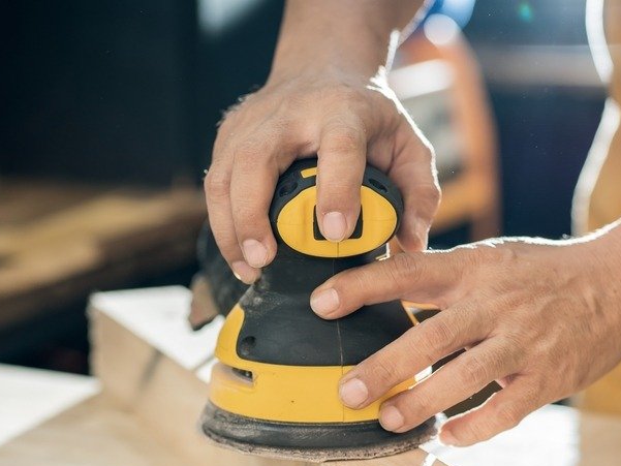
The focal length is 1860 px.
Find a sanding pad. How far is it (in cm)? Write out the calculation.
Position in the image: (308, 437)
Edges: (200, 431), (432, 437)
Span in pixels = √((432 − 200)² + (437 − 431)²) = 232 px
True span ≈ 12.3 cm
Depth = focal length × true span ÷ span in pixels = 1860 × 12.3 ÷ 232 = 98.6 cm
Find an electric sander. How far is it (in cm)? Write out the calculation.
Position in the image: (304, 343)
Edges: (285, 457), (366, 167)
Span in pixels = √((366 − 285)² + (457 − 167)²) = 301 px
True span ≈ 16.0 cm
Depth = focal length × true span ÷ span in pixels = 1860 × 16.0 ÷ 301 = 98.9 cm
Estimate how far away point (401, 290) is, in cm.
98.7
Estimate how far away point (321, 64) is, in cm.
109.9
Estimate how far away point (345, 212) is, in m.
0.96
